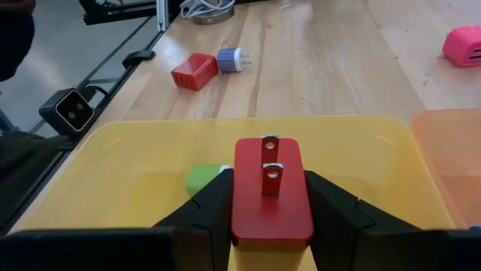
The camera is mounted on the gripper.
Suppose someone pokes the yellow tray @ 119,188 so it slides left in the picture; does it go toward the centre or away from the centre of the frame?
away from the centre
Would cropping away the right half of this picture keep the part of the yellow tray @ 119,188 in view?
yes
